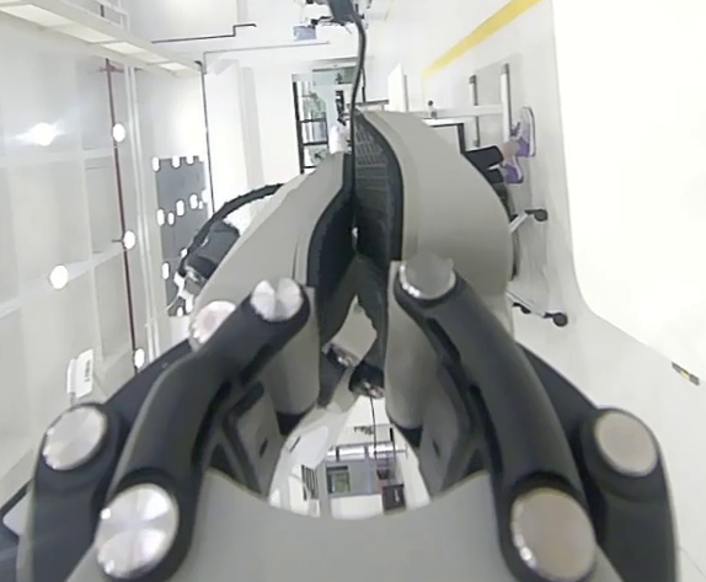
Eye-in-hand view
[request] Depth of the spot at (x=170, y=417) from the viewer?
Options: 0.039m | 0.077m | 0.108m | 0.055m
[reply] 0.077m
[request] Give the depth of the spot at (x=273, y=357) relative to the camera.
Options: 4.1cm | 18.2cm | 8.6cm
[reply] 8.6cm
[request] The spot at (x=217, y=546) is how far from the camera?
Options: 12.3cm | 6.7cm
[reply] 6.7cm
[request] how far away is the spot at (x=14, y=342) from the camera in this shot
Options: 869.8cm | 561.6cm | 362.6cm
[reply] 561.6cm
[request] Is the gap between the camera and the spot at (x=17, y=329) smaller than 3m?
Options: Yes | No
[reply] No
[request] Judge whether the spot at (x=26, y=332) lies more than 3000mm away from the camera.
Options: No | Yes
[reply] Yes
